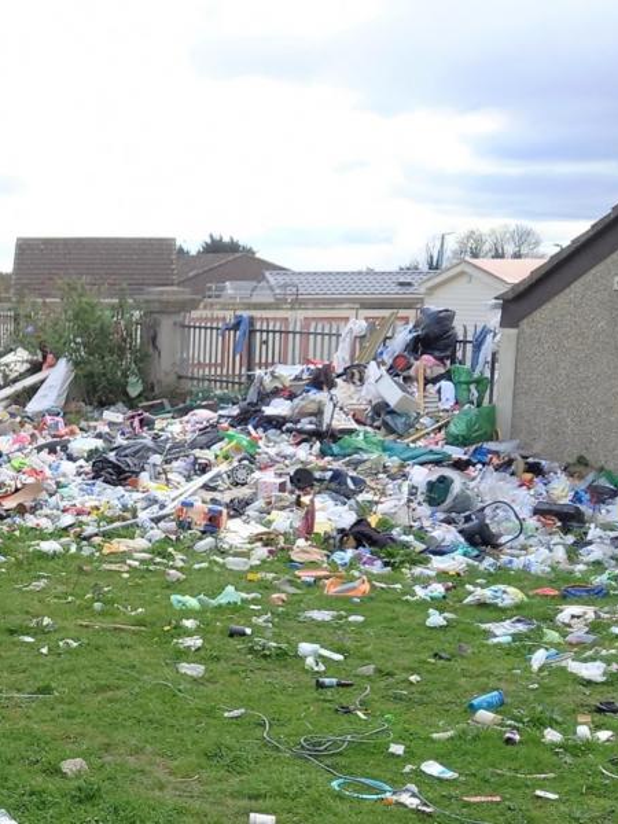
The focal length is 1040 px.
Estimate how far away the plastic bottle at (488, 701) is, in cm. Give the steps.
Edge pixels: (468, 709), (504, 697)
Real size ≈ 18.3 cm
Size in the image = sqrt((504 - 468)^2 + (709 - 697)^2) = 38 px
Distance = focal length * real size / size in the image = 1040 * 18.3 / 38 = 500.8 cm
